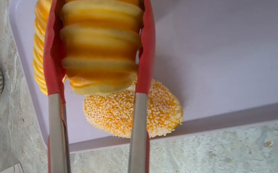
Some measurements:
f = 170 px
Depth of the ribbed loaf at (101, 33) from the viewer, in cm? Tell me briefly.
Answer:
From the viewpoint of this photo, the ribbed loaf at (101, 33) is 9.9 cm away.
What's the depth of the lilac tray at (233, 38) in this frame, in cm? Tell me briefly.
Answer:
The lilac tray at (233, 38) lies at roughly 17.2 cm from the camera.
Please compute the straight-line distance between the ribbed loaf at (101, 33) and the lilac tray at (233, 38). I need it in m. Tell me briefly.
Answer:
distance from the ribbed loaf at (101, 33) to the lilac tray at (233, 38) is roughly 0.124 m
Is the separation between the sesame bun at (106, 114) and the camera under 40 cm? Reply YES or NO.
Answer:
YES
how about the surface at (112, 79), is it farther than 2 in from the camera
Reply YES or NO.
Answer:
YES
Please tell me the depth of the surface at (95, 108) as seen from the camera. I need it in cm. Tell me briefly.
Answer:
From where the picture was taken, the surface at (95, 108) is about 17.1 cm away.
